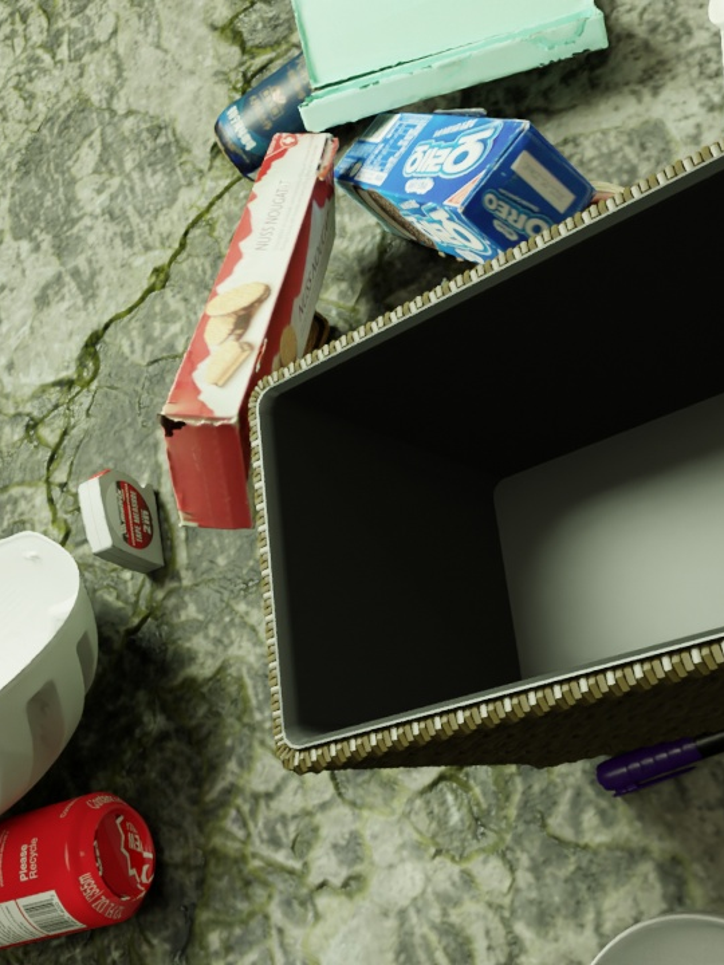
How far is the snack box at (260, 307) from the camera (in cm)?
66.7
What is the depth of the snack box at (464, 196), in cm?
68.9
